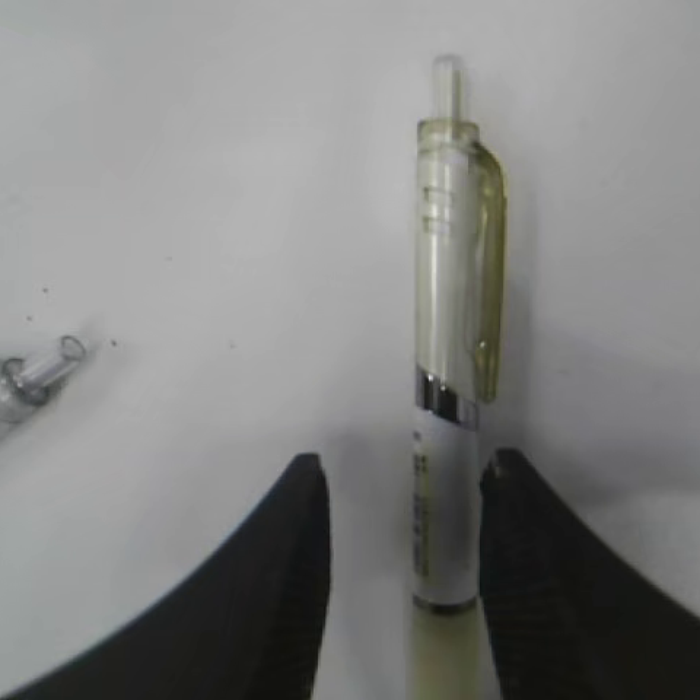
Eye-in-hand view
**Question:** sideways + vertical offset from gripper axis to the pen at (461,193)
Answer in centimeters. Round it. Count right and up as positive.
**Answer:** [+1, +4]

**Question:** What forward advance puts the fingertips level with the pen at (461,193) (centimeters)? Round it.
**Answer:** 2

